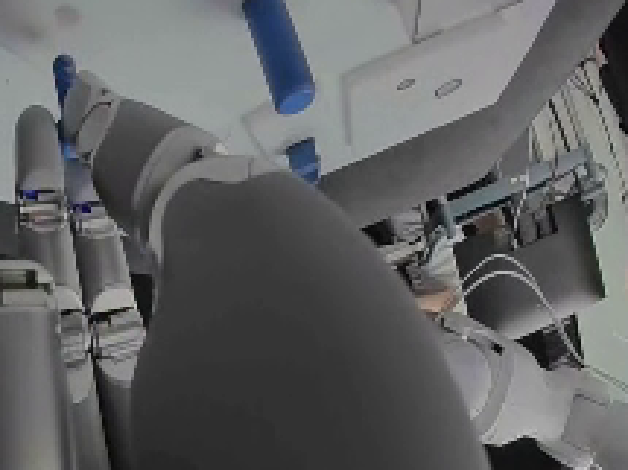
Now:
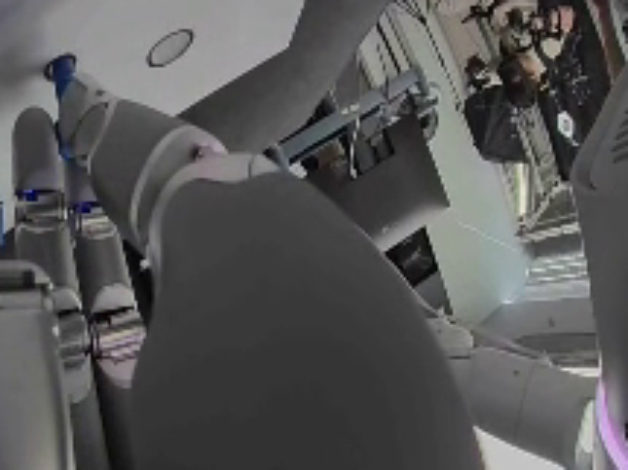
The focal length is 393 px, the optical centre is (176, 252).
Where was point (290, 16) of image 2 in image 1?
[501, 86]
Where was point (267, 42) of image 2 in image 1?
[484, 101]
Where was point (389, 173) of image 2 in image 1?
[550, 251]
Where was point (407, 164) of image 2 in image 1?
[567, 246]
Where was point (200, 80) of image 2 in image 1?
[443, 117]
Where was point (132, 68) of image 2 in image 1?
[424, 100]
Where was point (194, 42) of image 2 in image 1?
[454, 92]
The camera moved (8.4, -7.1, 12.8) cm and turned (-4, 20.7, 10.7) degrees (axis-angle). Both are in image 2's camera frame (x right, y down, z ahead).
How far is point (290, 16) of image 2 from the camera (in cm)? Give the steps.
In image 1: (501, 86)
Lens distortion: too large to triangulate
Depth by eye ≈ 21.3 cm
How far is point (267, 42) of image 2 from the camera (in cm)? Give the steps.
In image 1: (484, 101)
Lens distortion: too large to triangulate
Depth by eye ≈ 22.9 cm
